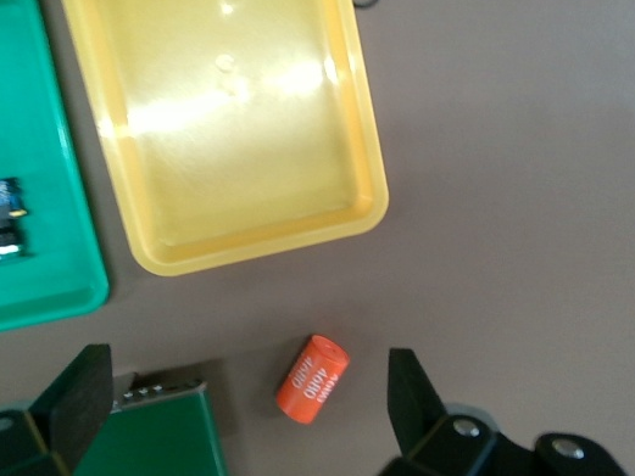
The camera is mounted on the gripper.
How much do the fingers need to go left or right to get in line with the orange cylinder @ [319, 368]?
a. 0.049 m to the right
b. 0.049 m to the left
a
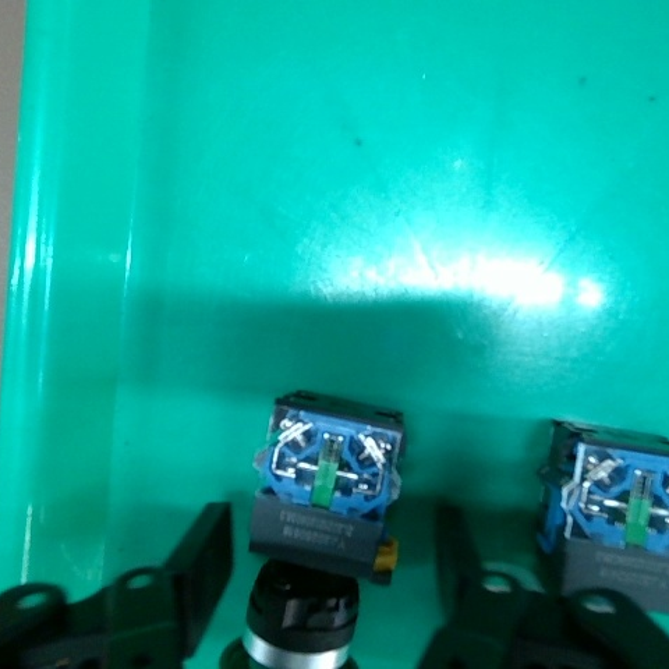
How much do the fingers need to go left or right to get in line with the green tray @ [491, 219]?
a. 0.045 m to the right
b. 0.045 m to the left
a
